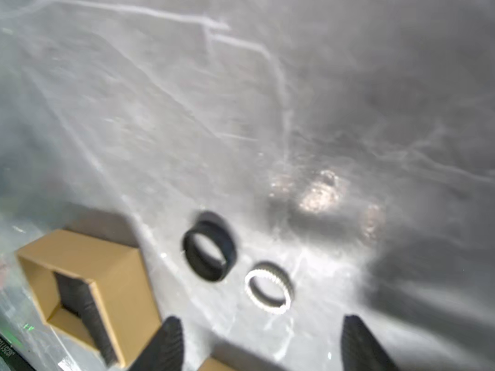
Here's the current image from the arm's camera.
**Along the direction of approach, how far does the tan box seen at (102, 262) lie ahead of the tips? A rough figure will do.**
The fingertips would draw level with the tan box seen at (102, 262) after a forward move of 0.05 m.

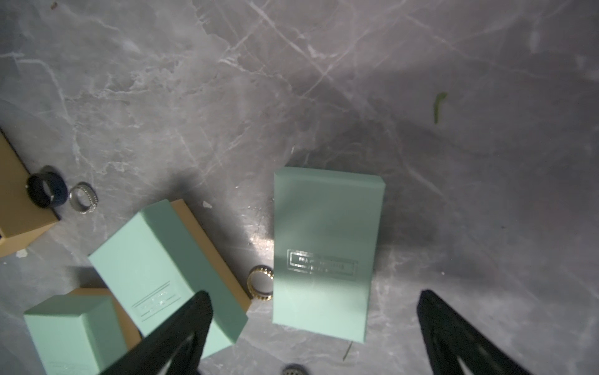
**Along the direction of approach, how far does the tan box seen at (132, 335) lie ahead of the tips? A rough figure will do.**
The fingertips would draw level with the tan box seen at (132, 335) after a forward move of 0.03 m.

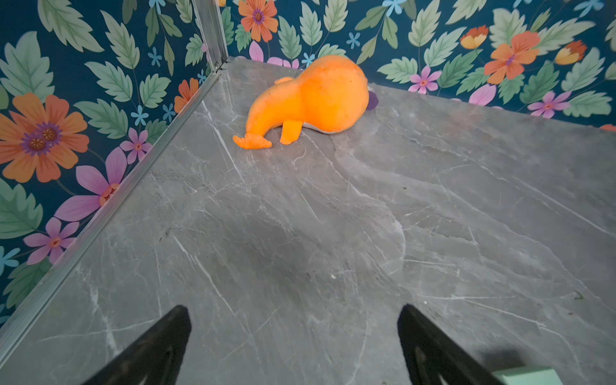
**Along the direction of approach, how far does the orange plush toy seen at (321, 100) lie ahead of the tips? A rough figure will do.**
The fingertips would draw level with the orange plush toy seen at (321, 100) after a forward move of 0.28 m.

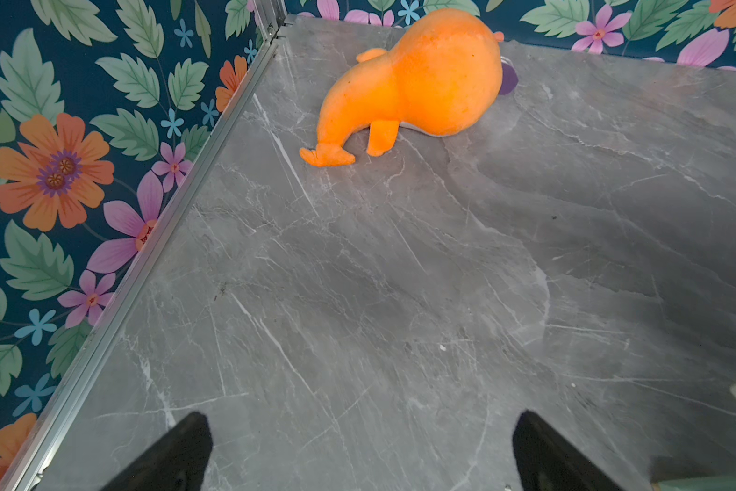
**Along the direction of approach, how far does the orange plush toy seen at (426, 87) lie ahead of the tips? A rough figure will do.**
The fingertips would draw level with the orange plush toy seen at (426, 87) after a forward move of 0.28 m.

